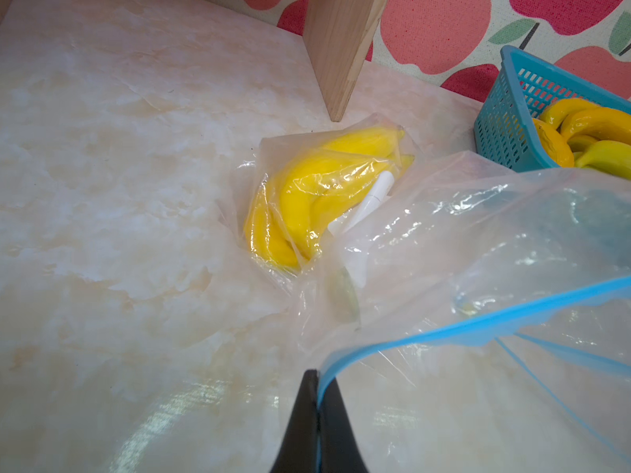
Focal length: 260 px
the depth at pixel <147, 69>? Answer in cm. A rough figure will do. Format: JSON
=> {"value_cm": 32}
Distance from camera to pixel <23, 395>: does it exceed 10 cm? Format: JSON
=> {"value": true}
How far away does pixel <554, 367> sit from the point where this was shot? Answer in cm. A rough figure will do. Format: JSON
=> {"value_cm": 28}
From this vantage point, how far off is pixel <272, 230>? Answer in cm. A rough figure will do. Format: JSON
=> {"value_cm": 22}
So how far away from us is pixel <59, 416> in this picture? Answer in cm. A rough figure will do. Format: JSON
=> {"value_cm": 17}
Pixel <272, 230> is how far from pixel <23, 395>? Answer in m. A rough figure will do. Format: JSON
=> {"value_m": 0.18}
